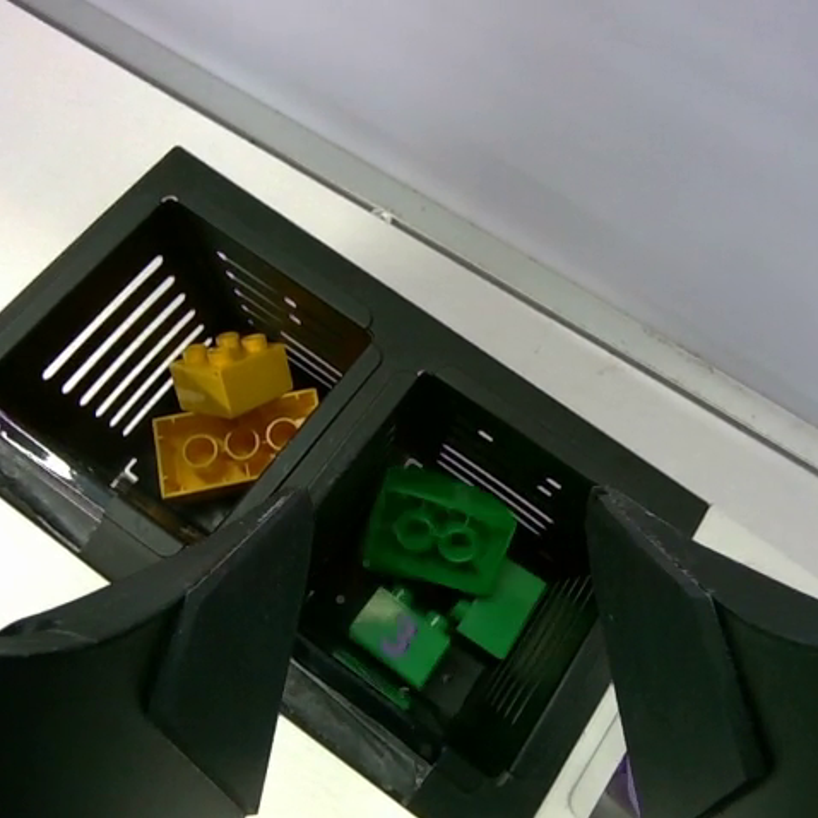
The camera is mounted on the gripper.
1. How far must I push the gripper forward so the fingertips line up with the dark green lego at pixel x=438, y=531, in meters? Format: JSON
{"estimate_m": 0.038}
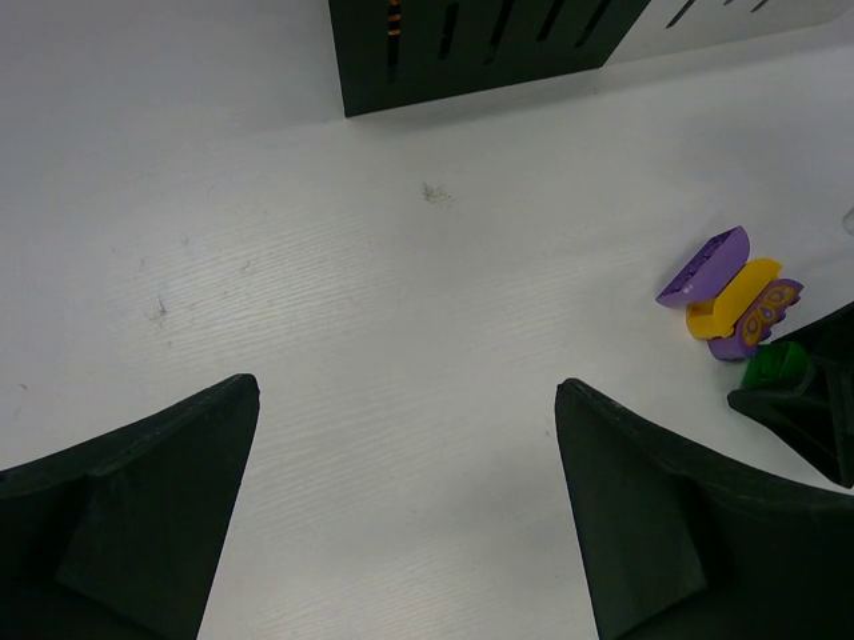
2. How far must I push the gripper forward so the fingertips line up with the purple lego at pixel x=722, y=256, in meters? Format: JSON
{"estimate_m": 0.174}
